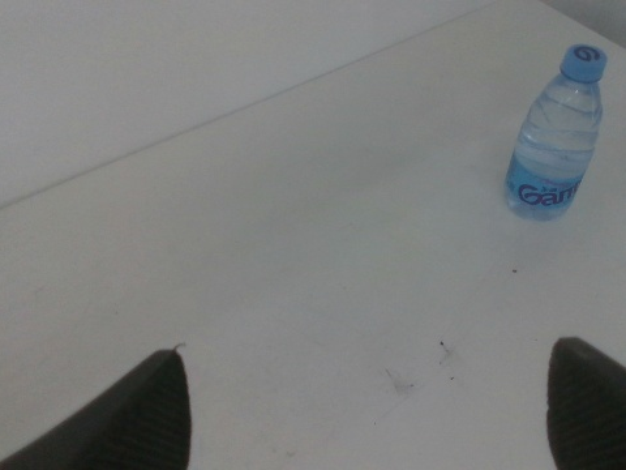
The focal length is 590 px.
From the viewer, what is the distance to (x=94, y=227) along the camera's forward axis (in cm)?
58.1

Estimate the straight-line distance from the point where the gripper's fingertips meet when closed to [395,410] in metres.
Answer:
0.34

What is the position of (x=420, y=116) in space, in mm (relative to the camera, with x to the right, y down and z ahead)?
(121, -133, 657)

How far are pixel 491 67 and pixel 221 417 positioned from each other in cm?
51.6

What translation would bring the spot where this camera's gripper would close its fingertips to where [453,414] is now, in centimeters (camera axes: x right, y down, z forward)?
(9.2, 10.5, 31.7)

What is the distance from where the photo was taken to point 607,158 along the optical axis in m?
0.60

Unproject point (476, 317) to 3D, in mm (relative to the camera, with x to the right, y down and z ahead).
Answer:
(137, 70, 486)

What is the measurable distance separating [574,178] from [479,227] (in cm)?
9.6

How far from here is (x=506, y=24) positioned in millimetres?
768

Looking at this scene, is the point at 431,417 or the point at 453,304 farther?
the point at 453,304

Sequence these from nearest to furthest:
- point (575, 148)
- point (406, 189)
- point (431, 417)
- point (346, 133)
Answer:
1. point (431, 417)
2. point (575, 148)
3. point (406, 189)
4. point (346, 133)

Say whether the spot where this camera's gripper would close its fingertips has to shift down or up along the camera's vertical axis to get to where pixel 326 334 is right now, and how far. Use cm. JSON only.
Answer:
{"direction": "down", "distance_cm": 5.3}

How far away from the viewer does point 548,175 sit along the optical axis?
49.1cm

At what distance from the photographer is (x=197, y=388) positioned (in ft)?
1.52

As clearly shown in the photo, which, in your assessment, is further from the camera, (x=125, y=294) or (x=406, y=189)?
(x=406, y=189)

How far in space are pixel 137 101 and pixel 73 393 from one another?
29.0 centimetres

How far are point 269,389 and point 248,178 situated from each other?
0.775 ft

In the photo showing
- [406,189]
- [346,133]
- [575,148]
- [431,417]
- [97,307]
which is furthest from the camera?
[346,133]

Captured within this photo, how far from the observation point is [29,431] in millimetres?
453

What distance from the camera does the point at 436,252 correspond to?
53.2cm

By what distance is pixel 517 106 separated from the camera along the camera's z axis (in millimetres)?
660

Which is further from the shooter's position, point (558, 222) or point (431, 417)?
point (558, 222)

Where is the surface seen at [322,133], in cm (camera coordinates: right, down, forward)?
(1.1, -11.1, 64.8)

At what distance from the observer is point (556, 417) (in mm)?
112

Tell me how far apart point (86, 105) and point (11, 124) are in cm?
6.7

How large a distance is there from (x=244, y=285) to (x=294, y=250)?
5.7 cm

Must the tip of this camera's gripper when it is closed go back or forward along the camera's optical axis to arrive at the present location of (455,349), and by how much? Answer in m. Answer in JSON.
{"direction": "forward", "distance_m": 0.351}
